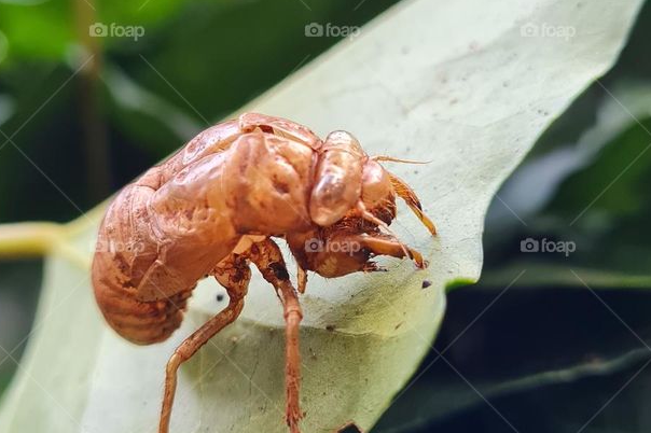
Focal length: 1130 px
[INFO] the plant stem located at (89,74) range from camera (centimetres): 11.8
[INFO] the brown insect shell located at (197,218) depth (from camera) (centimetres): 8.3
